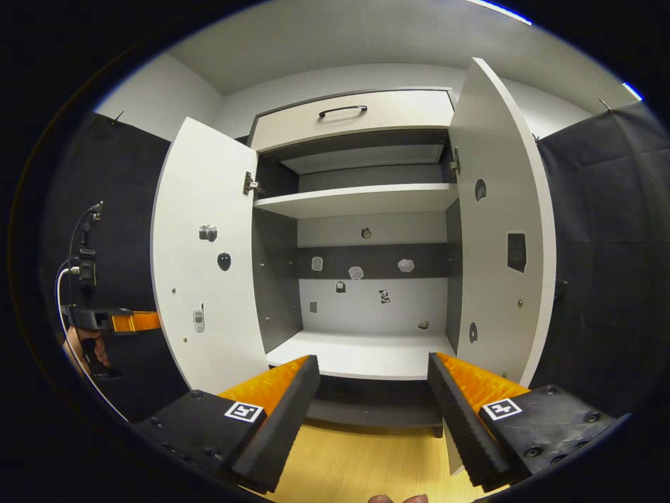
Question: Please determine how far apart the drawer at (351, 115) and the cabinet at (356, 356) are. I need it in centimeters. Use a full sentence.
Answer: The drawer at (351, 115) and the cabinet at (356, 356) sit about 63.3 cm from each other.

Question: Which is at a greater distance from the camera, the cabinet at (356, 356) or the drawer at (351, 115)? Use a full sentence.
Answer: Of the two, the cabinet at (356, 356) and the drawer at (351, 115), the farther is the cabinet.

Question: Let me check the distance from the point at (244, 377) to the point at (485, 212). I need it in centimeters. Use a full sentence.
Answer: The segment joining the point at (244, 377) and the point at (485, 212) has a length of 56.4 cm.

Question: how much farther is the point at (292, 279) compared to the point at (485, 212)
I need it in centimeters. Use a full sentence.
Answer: The point at (292, 279) is more remote from the camera than the point at (485, 212) by 45.3 cm.

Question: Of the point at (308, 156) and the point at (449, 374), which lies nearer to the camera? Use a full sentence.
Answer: In the depth comparison of the point at (308, 156) and the point at (449, 374), the closer one is the point at (449, 374).

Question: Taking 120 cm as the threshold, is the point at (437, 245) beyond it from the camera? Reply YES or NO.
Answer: NO.

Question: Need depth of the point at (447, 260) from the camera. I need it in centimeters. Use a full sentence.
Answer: The point at (447, 260) sits 61.3 cm from the camera.

